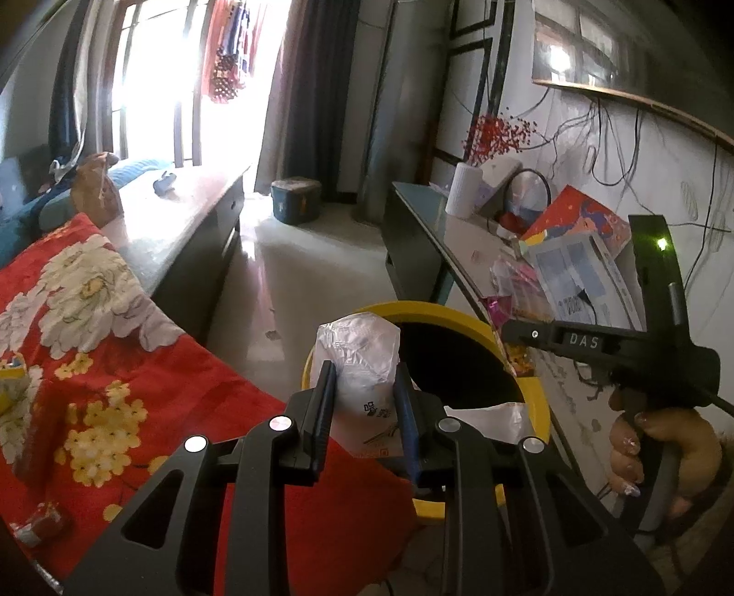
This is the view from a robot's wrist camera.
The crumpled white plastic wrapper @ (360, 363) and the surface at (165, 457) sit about 13.6 centimetres from each other.
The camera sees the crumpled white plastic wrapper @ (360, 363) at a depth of 11.5 centimetres.
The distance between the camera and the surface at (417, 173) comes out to 170.9 centimetres.
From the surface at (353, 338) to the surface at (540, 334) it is 14.3 centimetres.
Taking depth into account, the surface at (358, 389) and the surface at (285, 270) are 128.1 centimetres apart.
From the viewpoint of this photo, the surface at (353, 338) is 12.5 centimetres away.
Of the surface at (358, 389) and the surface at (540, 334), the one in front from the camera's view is the surface at (358, 389).
